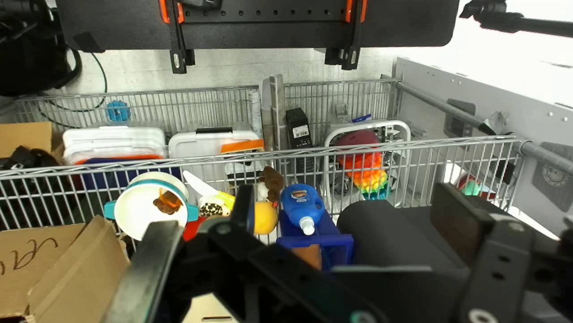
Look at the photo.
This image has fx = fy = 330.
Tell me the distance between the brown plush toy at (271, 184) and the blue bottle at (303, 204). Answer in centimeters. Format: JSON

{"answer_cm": 7.2}

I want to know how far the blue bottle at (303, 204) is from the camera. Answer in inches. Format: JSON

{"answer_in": 23.6}

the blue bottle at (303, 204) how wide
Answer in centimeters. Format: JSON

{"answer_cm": 7.0}

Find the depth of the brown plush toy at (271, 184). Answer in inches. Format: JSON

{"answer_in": 24.5}

